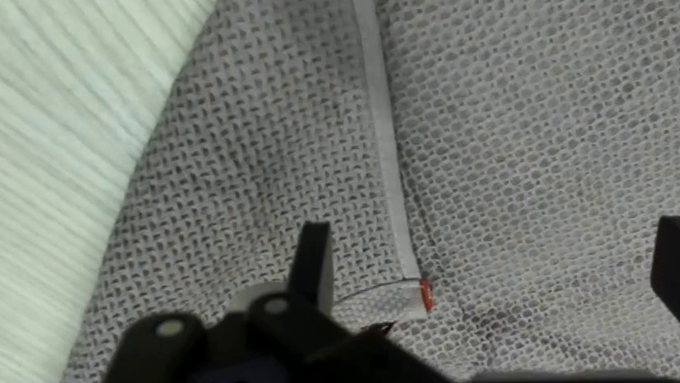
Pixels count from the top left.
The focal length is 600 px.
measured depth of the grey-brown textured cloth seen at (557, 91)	23 centimeters
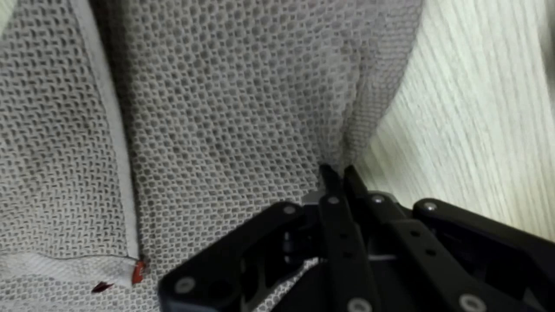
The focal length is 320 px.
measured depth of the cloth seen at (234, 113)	16 centimeters
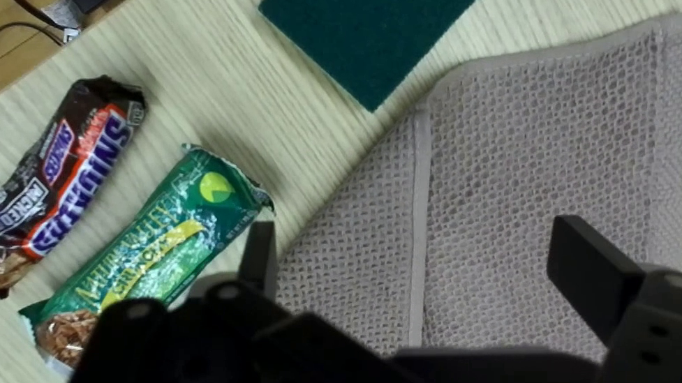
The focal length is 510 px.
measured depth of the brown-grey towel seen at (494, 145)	26 centimeters
